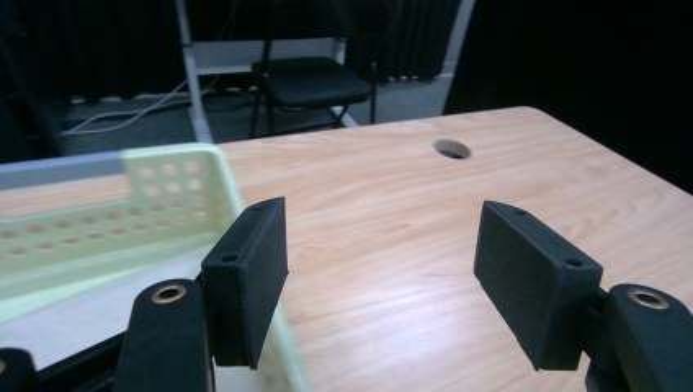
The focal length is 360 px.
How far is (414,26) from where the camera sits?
2299 mm

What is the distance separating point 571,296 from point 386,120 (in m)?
2.033

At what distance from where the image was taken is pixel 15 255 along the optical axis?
0.797 ft

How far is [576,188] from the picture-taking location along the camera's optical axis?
430mm

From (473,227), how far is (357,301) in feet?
0.496

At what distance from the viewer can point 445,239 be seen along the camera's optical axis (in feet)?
1.101

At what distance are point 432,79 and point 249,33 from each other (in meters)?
1.399

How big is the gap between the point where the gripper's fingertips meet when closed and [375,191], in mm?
268

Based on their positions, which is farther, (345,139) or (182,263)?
(345,139)

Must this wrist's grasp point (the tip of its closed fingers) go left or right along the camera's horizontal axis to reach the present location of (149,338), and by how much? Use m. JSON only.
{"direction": "left", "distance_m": 0.039}

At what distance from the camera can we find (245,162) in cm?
39.6

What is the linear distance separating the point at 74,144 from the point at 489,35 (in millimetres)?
1785

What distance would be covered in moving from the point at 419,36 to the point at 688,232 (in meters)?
2.267

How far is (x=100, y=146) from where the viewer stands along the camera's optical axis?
1.548 metres

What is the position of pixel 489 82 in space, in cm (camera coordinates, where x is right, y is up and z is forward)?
(57.4, 45.9, 142.0)

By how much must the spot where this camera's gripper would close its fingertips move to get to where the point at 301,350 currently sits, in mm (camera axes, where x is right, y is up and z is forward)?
(-40, -95, 123)

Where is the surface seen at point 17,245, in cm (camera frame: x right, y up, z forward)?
(-22.5, -3.4, 24.0)

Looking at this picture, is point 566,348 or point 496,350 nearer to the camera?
point 566,348

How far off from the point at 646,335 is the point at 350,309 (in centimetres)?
22.6

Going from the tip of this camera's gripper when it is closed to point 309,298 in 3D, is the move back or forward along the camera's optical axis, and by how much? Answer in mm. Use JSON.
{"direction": "forward", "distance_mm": 156}

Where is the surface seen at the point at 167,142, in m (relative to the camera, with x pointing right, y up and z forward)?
(-0.824, 0.248, 1.627)

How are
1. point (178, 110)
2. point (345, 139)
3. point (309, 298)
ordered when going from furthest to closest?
point (178, 110) → point (345, 139) → point (309, 298)

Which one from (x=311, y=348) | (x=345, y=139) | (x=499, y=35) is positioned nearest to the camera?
(x=311, y=348)

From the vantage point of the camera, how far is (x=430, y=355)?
244 millimetres

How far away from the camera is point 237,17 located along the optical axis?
1.750 m

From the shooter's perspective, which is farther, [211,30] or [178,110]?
[178,110]

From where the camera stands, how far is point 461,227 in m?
0.351
